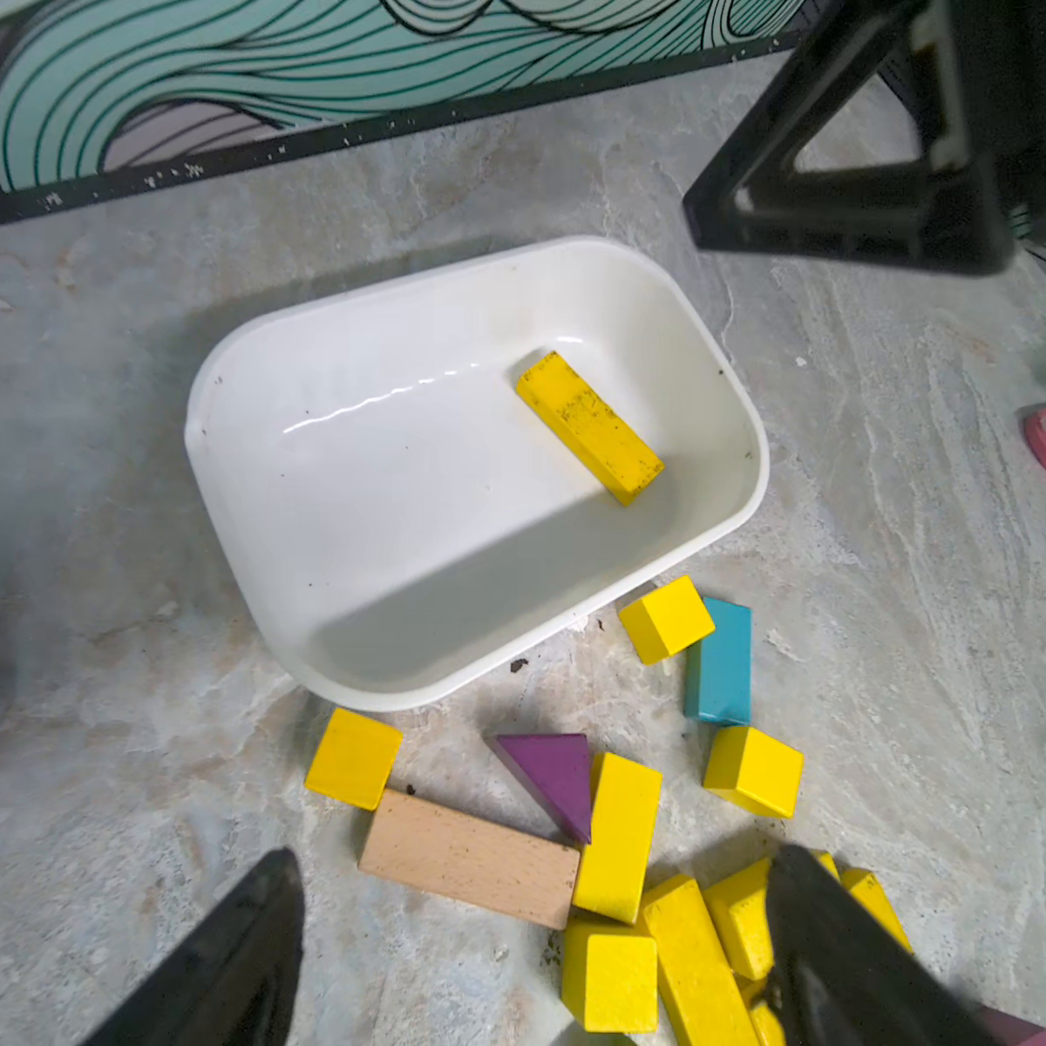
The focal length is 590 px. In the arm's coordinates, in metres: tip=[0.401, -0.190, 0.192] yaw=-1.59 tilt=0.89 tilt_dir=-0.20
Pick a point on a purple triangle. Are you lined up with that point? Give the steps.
Purple triangle: pixel (548, 760)
Where the gripper would land if it went straight down: (449, 826)
Offset right in the image ~ 0.039 m
Offset up in the image ~ 0.024 m
Image right, in the arm's axes = (cos(yaw), sin(yaw)) = (cos(-1.59), sin(-1.59)) = (-0.019, -1.000)
Image up, in the arm's axes = (-sin(yaw), cos(yaw)) = (1.000, -0.019)
Move = offset right * image right + offset up * image up = 0.039 * (-0.019, -1.000) + 0.024 * (1.000, -0.019) = (0.023, -0.039) m
Target = tip + move = (0.401, -0.190) + (0.023, -0.039) = (0.424, -0.229) m
Distance to move = sqrt(0.023**2 + (-0.039)**2) = 0.045 m
Lined up (within 0.02 m)? 0.045 >= 0.02, so no
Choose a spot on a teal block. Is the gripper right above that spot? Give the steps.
Teal block: pixel (716, 659)
Where the gripper would land if it went straight down: (449, 826)
Offset right in the image ~ 0.132 m
Offset up in the image ~ 0.072 m
Image right, in the arm's axes = (cos(yaw), sin(yaw)) = (cos(-1.59), sin(-1.59)) = (-0.019, -1.000)
Image up, in the arm's axes = (-sin(yaw), cos(yaw)) = (1.000, -0.019)
Move = offset right * image right + offset up * image up = 0.132 * (-0.019, -1.000) + 0.072 * (1.000, -0.019) = (0.069, -0.133) m
Target = tip + move = (0.401, -0.190) + (0.069, -0.133) = (0.470, -0.323) m
Distance to move = sqrt(0.069**2 + (-0.133)**2) = 0.150 m
Lined up (within 0.02 m)? 0.150 >= 0.02, so no
